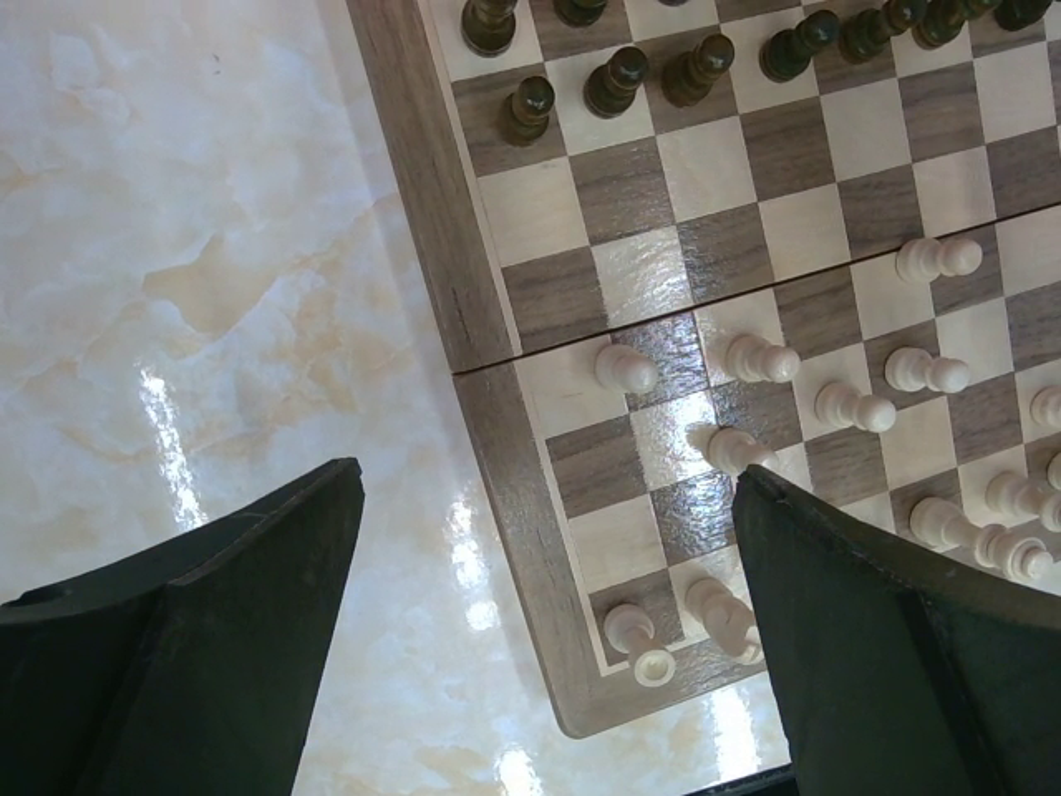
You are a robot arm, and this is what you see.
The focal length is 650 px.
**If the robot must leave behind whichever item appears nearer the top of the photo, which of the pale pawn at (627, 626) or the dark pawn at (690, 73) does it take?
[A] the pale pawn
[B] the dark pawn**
A

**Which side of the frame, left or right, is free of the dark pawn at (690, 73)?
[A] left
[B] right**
A

